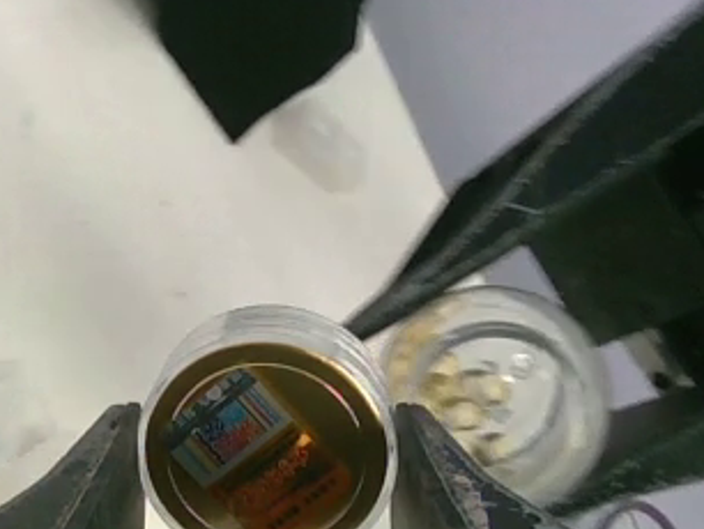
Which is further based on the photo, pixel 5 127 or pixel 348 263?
pixel 348 263

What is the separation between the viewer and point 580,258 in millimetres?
243

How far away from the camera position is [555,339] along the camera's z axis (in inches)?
7.39

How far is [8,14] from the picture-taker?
0.428 metres

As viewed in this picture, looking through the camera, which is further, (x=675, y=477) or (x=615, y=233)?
(x=615, y=233)

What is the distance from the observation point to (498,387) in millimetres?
182

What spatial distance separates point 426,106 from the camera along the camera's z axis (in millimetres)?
784

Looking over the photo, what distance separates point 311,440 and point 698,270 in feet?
0.421

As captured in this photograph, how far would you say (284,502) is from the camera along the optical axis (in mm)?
132

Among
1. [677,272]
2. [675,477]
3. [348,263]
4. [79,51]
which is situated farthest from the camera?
[348,263]

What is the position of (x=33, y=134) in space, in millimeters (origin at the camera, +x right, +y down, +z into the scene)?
(-150, -61, 414)

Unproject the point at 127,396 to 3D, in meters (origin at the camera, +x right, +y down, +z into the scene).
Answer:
(-0.103, 0.061, 0.403)

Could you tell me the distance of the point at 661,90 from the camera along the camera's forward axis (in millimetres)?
190

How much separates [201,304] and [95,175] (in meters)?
0.084

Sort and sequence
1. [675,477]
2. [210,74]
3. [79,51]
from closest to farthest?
[675,477] < [79,51] < [210,74]

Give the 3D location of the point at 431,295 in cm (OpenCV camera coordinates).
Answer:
(1.7, 0.7, 20.3)

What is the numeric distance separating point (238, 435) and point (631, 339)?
15.2 cm

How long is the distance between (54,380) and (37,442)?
29 millimetres

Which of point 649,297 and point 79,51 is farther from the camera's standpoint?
point 79,51

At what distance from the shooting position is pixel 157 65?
501 mm

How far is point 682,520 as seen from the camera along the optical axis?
764mm

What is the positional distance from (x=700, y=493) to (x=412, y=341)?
2.122 feet
